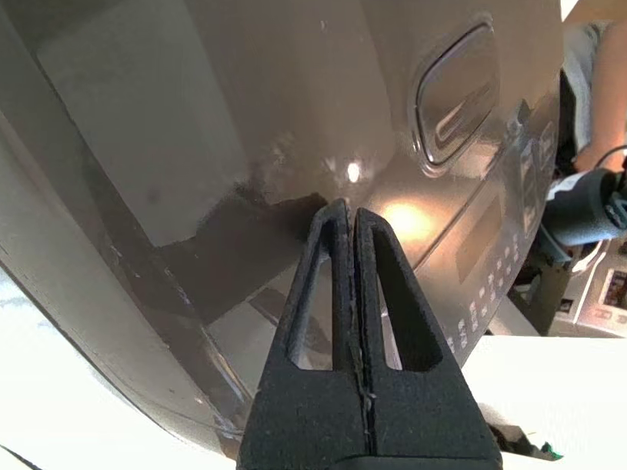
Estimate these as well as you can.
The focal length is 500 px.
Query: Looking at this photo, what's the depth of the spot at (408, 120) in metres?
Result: about 0.177 metres
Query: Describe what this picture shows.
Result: A black two-fingered gripper is held up close to a shiny grey-brown appliance with a large raised button and a control panel, with a cluttered background at the right.
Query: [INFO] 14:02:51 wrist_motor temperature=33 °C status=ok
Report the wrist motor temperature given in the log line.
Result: 33 °C
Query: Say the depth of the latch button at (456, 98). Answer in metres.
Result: about 0.200 metres
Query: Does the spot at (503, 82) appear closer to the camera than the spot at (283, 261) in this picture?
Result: no
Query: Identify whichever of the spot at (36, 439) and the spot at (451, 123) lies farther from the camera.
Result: the spot at (36, 439)
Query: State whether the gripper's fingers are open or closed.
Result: The gripper's fingers are closed.
